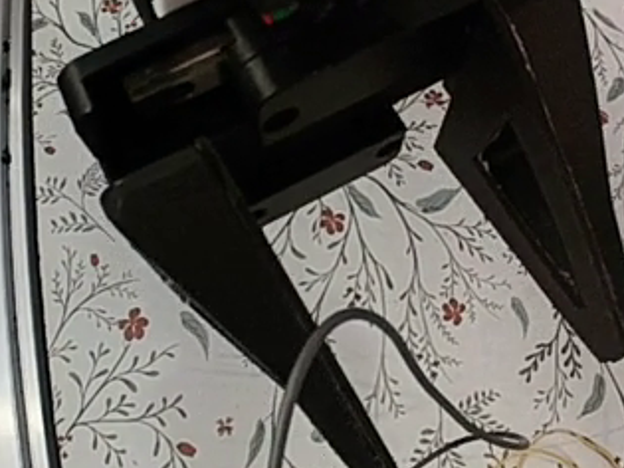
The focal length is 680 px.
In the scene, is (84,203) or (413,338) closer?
(413,338)

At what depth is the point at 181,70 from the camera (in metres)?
0.12

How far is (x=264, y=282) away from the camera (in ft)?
0.38

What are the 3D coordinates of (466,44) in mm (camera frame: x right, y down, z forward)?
(34, -40, 139)

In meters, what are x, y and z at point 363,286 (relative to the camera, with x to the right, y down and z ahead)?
(0.029, 0.030, 0.385)

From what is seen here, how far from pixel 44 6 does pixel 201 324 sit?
10.93 inches

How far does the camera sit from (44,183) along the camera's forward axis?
1.375 feet

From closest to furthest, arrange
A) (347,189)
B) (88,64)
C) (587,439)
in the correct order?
(88,64)
(587,439)
(347,189)

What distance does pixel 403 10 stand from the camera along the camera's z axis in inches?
4.76

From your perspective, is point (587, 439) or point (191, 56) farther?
point (587, 439)

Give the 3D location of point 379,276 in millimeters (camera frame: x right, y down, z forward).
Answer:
(38, 24, 385)

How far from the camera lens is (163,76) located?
0.400ft

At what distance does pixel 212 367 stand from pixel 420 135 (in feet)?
0.61

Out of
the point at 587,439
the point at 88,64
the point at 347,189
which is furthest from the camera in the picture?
the point at 347,189

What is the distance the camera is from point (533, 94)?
0.413 feet

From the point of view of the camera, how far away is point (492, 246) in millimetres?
386

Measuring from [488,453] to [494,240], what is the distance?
0.398ft

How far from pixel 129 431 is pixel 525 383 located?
0.22 metres

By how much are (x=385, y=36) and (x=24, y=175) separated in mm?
368

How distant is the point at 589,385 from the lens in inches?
14.02

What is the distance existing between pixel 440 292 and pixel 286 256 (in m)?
0.09

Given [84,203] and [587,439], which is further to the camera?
[84,203]

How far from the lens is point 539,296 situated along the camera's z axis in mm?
374
